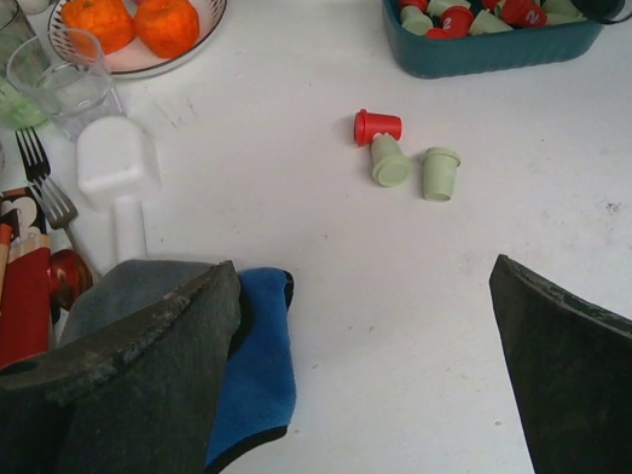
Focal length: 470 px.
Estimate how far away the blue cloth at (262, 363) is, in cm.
34.6
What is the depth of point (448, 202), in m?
0.441
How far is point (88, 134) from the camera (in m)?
0.448
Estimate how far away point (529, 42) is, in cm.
47.5
